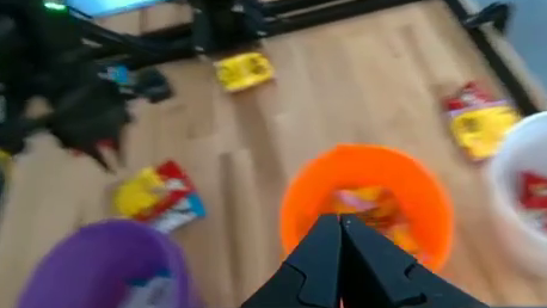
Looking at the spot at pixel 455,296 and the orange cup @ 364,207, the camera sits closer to the spot at pixel 455,296.
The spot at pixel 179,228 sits 49.5 centimeters from the camera.
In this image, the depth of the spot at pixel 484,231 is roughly 41.3 centimeters.
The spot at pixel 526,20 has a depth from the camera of 174.9 centimeters.
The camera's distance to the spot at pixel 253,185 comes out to 50.9 centimeters.
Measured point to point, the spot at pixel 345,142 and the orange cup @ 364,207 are 14.3 centimeters apart.
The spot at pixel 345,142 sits 51.8 centimeters from the camera.
